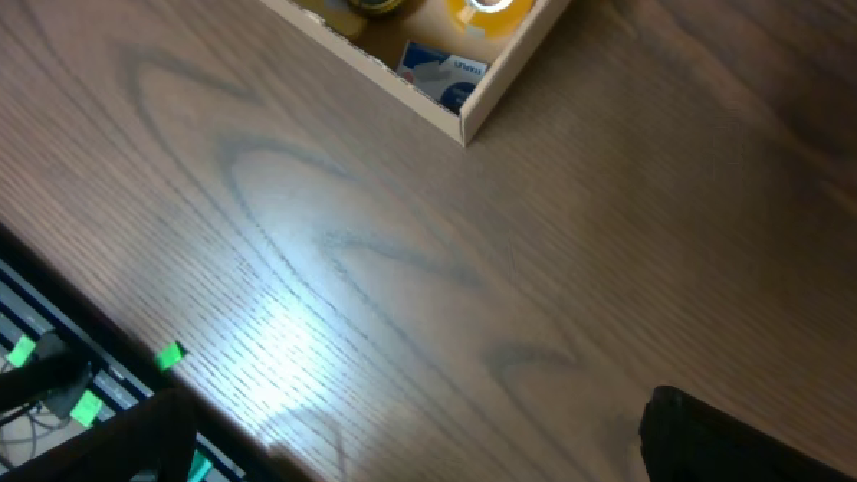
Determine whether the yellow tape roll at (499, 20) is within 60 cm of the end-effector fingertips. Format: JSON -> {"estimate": true}
